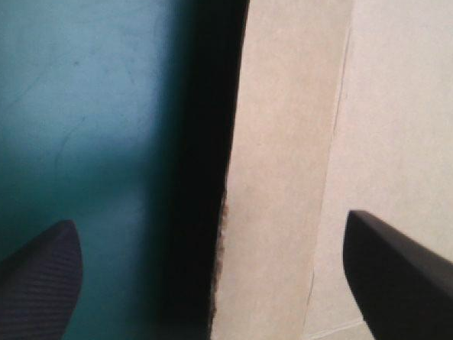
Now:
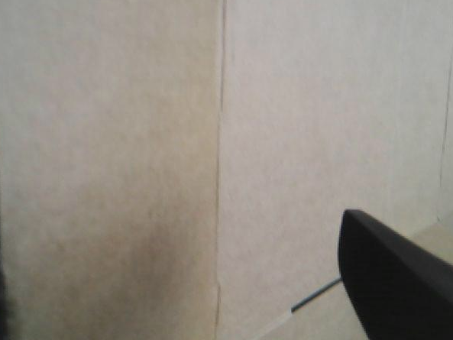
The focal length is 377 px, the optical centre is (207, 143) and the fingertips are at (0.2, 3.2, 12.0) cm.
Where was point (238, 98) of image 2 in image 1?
[344, 129]
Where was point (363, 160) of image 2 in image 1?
[436, 202]
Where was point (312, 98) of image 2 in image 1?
[398, 139]
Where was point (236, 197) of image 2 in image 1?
[334, 205]
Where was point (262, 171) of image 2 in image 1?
[356, 188]
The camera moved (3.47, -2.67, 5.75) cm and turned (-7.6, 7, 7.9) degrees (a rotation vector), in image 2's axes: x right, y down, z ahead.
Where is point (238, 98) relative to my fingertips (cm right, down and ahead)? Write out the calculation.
Same point in image 1: (344, 129)
Lens distortion: small
Corrected for the turn = (344, 129) rotated by (7.6, -7, -7.9) degrees = (289, 65)
Shift in x = 289 − 238 = 51 px
Pixels from centre = 289 − 207 = 82 px
Depth = (focal length × move right − pixels from centre × move ahead) ÷ shift = (377 × 3.47 − 82 × 5.75) ÷ 51 = (1308.19 − 471.5) ÷ 51 = 836.69 ÷ 51 = 16.4 cm
Right of the camera = (x − centre x) × depth ÷ focal length = (238 − 207) × 16.4 ÷ 377 = 1.3 cm
Down from the camera = (y − centre y) × depth ÷ focal length = (98 − 143) × 16.4 ÷ 377 = -2.0 cm
Offset = (right, down, depth) − fingertips = (1.3, -2.0, 16.4) − (0.2, 3.2, 12.0) = (1.1, -5.2, 4.4) cm
Would the fingertips close on that exact spot? no
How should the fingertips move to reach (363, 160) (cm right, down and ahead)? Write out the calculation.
Same point in image 1: (436, 202)
Lens distortion: small
Corrected for the turn = (436, 202) rotated by (7.6, -7, -7.9) degrees = (378, 123)
Shift in y = 123 − 160 = -37 px
Pixels from centre = 123 − 143 = -20 px
Depth = (focal length × move down − pixels from centre × move ahead) ÷ shift = (377 × (-2.67) − (-20) × 5.75) ÷ (-37) = (-1006.59 − (-115)) ÷ (-37) = -891.59 ÷ (-37) = 24.1 cm
Right of the camera = (x − centre x) × depth ÷ focal length = (363 − 207) × 24.1 ÷ 377 = 10.0 cm
Down from the camera = (y − centre y) × depth ÷ focal length = (160 − 143) × 24.1 ÷ 377 = 1.1 cm
Offset = (right, down, depth) − fingertips = (10.0, 1.1, 24.1) − (0.2, 3.2, 12.0) = (9.8, -2.1, 12.1) cm
Would the fingertips close on that exact spot? no
